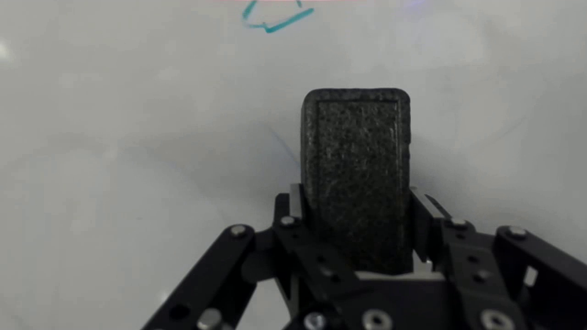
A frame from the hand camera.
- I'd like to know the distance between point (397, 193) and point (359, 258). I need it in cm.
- 3.3 cm
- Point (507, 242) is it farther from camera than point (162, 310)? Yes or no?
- Yes
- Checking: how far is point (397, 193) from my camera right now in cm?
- 14.3 cm
